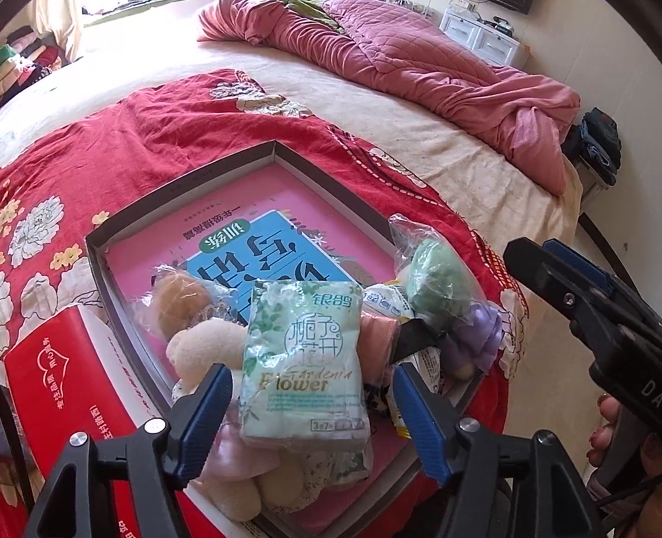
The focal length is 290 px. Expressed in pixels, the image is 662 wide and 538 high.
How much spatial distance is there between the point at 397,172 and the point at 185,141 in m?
0.27

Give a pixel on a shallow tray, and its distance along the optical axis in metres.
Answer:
(140, 227), 0.223 metres

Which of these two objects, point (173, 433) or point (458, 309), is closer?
point (173, 433)

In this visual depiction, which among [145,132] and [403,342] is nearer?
[403,342]

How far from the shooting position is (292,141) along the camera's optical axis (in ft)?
1.11

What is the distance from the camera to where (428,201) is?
311mm

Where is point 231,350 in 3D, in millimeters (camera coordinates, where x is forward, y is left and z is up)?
(131, 49, -40)

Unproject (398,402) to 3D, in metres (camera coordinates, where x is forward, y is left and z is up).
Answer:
(0.102, -0.028, -0.052)

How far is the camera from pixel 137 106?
13.98 inches

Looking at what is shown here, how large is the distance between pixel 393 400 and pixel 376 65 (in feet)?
2.07

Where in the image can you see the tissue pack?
(306, 363)

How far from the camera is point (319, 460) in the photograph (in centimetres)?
11.6

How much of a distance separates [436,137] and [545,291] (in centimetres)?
43.9

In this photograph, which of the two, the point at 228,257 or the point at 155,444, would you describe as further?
the point at 228,257

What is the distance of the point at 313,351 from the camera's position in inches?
4.34

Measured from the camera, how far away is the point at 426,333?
168 millimetres

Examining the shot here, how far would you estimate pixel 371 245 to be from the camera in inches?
10.57

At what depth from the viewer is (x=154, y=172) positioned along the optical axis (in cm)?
27.4

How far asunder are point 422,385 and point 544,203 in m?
0.53
